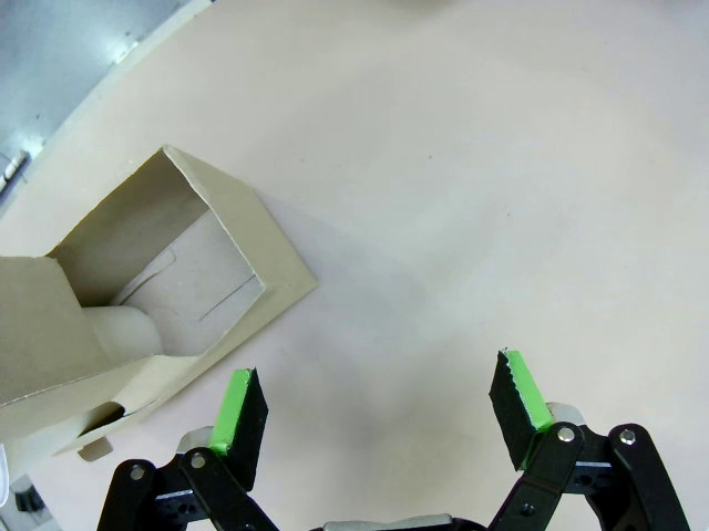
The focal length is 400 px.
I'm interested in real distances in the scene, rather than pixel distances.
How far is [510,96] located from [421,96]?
0.06m

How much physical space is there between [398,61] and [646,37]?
21.0 centimetres

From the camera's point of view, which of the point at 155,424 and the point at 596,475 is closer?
the point at 596,475

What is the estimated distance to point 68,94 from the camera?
1257 mm

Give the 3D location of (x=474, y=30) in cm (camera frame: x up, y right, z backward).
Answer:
(17.0, 8.5, -23.9)

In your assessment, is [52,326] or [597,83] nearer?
[52,326]

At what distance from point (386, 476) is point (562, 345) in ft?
0.45

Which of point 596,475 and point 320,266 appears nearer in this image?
point 596,475

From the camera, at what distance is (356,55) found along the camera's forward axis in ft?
0.82

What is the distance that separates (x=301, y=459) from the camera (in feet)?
0.80

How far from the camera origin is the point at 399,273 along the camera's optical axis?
0.787 feet

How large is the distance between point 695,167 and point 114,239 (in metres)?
0.39

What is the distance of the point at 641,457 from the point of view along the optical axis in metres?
0.07

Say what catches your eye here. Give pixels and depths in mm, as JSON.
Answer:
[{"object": "brown cardboard carrier", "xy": [165, 287], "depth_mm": 263}]

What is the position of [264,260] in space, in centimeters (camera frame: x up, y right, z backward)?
(0.5, -4.1, -17.8)

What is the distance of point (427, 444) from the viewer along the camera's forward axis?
0.23 m

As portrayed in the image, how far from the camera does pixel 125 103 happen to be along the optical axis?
278mm

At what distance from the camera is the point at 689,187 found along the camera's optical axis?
21.1 centimetres
